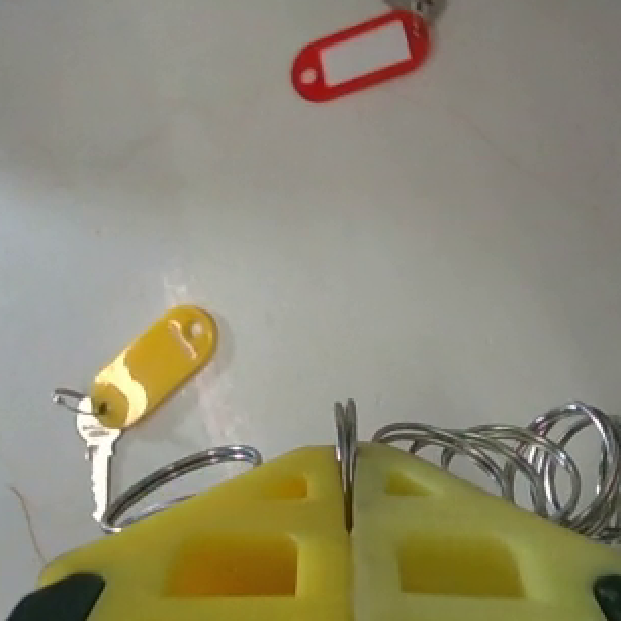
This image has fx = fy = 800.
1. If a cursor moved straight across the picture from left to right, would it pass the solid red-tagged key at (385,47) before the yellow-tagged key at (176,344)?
no
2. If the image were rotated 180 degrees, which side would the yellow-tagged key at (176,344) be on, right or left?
right
